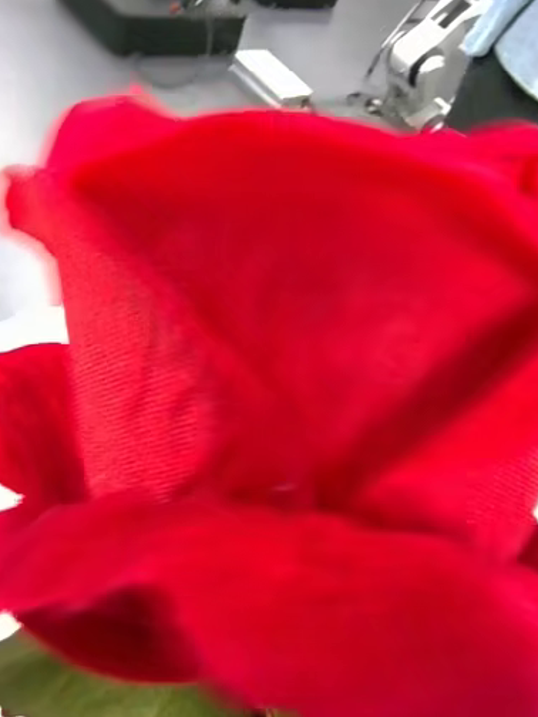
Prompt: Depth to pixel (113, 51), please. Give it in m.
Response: 2.34 meters

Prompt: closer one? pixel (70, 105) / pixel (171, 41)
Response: pixel (70, 105)

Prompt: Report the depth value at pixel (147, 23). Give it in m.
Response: 2.28 meters

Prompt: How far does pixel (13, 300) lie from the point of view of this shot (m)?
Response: 1.45 meters

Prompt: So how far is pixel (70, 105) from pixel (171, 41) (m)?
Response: 0.68 meters

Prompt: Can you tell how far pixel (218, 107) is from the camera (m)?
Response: 2.34 meters

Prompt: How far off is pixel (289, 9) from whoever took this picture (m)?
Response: 3.36 meters

